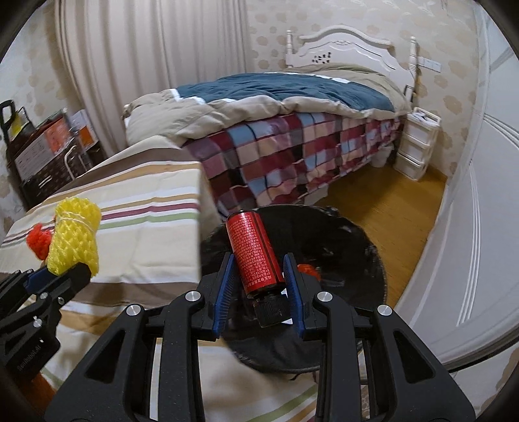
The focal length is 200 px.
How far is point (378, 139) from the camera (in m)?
1.06
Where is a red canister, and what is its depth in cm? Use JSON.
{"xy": [262, 277], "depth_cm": 10.1}
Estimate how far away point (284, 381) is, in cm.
16.6
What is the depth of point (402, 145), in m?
1.27
